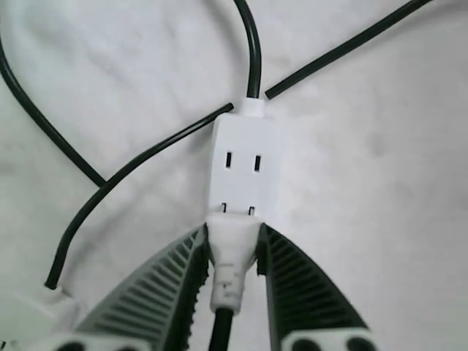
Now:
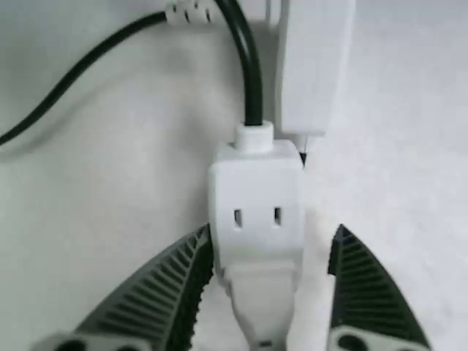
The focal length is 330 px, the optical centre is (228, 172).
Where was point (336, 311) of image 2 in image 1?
on the gripper
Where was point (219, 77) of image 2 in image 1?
out of view
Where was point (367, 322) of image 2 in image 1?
on the gripper
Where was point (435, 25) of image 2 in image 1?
out of view
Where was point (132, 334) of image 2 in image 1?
on the gripper
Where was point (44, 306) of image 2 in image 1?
out of view
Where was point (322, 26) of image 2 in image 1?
out of view
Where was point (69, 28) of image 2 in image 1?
out of view
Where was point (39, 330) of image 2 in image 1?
out of view
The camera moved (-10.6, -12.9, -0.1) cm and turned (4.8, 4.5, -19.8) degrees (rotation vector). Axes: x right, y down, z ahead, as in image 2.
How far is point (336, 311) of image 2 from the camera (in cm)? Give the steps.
In image 1: it moves with the camera, so can't triangulate
Depth ≈ 8.6 cm
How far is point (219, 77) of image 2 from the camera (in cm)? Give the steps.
In image 1: out of view, so can't triangulate
Depth ≈ 15.1 cm
